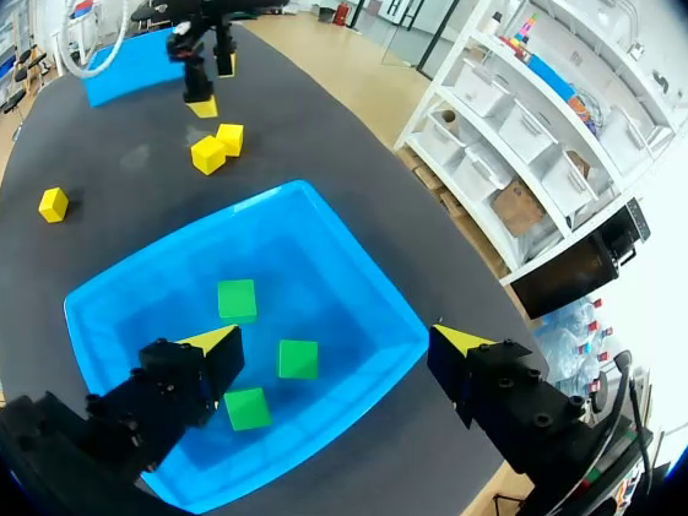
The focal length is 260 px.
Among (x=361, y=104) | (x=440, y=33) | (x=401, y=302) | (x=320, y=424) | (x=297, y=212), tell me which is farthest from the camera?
(x=440, y=33)

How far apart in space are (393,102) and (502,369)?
2.270 m

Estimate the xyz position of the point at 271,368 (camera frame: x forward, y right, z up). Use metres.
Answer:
(0.205, -0.062, -0.096)

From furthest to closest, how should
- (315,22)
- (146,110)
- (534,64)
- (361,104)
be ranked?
1. (315,22)
2. (361,104)
3. (534,64)
4. (146,110)

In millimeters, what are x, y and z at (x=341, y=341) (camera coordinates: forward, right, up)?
(233, -2, -78)

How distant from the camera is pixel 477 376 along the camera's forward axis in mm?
69

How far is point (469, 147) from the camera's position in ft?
3.810

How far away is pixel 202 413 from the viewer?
0.069 meters

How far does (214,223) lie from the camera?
170 millimetres

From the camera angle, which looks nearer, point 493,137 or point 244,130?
point 244,130

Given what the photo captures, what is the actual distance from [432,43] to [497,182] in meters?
2.276

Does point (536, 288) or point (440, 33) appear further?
point (440, 33)

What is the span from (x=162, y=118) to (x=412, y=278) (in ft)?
1.394

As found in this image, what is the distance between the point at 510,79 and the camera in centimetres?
93.5

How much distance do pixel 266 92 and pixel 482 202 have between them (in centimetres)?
138.3

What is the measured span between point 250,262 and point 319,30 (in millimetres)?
3566

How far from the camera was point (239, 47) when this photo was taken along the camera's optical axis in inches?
17.00

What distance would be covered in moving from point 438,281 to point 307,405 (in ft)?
0.659

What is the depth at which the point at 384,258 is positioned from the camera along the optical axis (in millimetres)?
287

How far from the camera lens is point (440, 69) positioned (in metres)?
1.022

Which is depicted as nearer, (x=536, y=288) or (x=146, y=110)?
(x=146, y=110)

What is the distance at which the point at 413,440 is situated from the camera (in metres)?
0.210

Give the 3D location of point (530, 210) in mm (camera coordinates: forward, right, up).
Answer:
(1166, 1046, 250)
